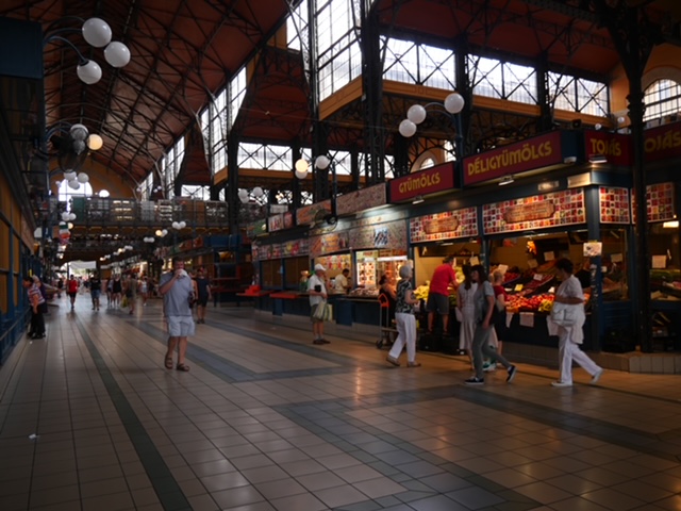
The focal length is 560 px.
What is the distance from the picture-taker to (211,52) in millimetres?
28375

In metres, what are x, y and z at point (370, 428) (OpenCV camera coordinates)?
(0.28, 1.61, 5.18)

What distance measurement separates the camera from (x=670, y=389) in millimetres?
6582

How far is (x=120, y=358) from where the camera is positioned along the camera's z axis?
9938 mm

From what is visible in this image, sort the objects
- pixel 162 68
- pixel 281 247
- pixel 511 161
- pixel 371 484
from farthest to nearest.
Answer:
pixel 162 68 > pixel 281 247 > pixel 511 161 > pixel 371 484

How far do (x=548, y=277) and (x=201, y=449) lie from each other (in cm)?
732

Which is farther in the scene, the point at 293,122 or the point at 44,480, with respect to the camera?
the point at 293,122

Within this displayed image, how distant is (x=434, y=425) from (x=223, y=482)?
2192 mm

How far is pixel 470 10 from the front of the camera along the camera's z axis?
2039 cm

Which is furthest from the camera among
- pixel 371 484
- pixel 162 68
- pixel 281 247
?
pixel 162 68

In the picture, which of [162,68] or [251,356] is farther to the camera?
[162,68]

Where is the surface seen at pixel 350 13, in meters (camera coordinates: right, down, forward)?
(0.35, -8.40, 19.28)

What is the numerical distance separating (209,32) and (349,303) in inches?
736

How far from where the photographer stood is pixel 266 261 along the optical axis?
21.1 metres

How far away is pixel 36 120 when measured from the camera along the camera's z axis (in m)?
7.82

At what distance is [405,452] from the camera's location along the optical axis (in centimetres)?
447

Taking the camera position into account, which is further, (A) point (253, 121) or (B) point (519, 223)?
(A) point (253, 121)

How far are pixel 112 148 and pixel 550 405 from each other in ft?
162

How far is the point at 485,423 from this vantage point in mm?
5301

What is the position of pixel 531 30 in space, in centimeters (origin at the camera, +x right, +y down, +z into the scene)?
(759, -894, 2206)

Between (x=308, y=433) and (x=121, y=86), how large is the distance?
117ft

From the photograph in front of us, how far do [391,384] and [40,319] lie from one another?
32.8 feet

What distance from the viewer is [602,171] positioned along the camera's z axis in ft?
27.5
